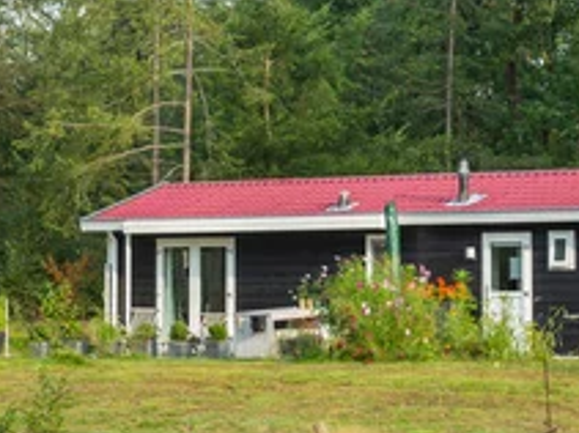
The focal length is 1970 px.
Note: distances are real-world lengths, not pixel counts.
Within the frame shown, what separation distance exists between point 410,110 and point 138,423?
2981 centimetres

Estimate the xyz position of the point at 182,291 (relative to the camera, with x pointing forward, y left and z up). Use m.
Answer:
(31.31, 1.70, -1.20)

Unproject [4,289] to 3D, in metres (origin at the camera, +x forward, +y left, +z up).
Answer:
(41.16, 5.99, -1.53)

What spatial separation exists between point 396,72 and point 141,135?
29.9 ft

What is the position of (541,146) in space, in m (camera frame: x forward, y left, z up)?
(47.14, -5.94, 1.65)

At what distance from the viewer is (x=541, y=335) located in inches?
921

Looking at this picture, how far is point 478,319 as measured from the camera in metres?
26.6

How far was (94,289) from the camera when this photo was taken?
128ft

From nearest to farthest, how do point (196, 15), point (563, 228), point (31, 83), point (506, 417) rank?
point (506, 417)
point (563, 228)
point (196, 15)
point (31, 83)

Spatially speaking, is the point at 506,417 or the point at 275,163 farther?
the point at 275,163

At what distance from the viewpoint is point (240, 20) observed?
41686 mm

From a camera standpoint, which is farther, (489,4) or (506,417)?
(489,4)

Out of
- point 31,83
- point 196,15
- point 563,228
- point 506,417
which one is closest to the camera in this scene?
point 506,417

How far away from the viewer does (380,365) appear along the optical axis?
74.1 feet

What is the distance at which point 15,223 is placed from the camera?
143 ft

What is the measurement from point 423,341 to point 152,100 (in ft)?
61.4

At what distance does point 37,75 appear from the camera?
4614 cm

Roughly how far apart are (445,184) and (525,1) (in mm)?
17623

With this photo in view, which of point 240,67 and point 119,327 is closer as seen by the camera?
point 119,327

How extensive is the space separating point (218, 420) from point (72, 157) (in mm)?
21776

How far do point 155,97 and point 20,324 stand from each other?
35.9 ft

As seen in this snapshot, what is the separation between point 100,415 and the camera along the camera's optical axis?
63.3ft

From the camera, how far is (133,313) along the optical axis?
3144 cm
